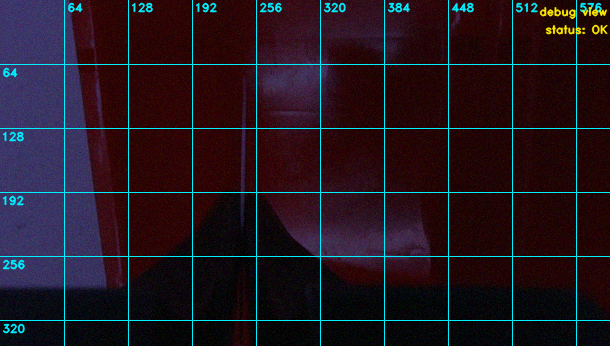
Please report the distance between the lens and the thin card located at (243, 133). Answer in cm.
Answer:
approx. 21.6 centimetres
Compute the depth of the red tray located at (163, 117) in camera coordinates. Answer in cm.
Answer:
approx. 17.6 centimetres
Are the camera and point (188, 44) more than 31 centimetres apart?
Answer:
no
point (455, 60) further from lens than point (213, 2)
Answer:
no
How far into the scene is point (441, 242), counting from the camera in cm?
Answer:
approx. 13.9 centimetres
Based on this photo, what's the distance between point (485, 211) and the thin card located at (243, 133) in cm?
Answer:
approx. 11.5 centimetres
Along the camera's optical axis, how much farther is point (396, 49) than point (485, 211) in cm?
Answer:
approx. 6.4 centimetres
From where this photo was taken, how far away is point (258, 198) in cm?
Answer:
approx. 13.3 centimetres
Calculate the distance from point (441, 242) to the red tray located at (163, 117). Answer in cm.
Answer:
approx. 10.2 centimetres
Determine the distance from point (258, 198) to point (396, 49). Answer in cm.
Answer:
approx. 9.4 centimetres
